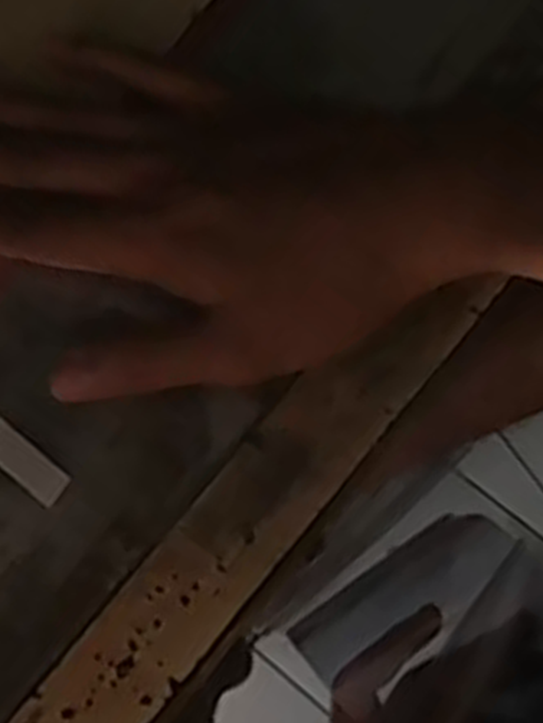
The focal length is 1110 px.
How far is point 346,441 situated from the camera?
36.3 centimetres

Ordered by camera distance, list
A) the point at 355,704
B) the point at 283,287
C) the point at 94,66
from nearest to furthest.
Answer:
the point at 283,287
the point at 94,66
the point at 355,704

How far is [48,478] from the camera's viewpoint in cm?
35.5

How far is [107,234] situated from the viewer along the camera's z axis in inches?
14.14

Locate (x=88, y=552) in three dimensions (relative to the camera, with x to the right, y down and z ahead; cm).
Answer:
(-5.8, 6.1, 35.0)

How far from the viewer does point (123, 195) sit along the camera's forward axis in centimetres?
35.9

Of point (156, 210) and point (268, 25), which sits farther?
point (268, 25)

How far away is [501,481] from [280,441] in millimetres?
932

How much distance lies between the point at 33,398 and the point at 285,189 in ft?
0.35

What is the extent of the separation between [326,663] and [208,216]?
0.22 metres

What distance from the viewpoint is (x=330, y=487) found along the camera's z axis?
0.36 meters

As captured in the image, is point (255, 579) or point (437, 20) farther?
point (437, 20)

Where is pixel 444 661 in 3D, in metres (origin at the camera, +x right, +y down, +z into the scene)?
(0.074, 0.128, 0.466)

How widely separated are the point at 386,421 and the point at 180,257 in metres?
0.09

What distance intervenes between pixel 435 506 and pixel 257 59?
0.94 meters

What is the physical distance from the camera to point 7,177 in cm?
37.6

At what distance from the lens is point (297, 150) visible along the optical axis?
0.35 meters

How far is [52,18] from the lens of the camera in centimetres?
40.6

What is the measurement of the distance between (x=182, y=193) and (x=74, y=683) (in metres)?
0.16

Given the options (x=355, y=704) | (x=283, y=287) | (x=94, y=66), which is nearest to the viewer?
(x=283, y=287)

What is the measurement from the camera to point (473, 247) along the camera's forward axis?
333 mm

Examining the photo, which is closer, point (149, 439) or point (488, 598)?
point (149, 439)

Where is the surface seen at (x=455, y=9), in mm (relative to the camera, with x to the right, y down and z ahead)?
(67, -127, 406)
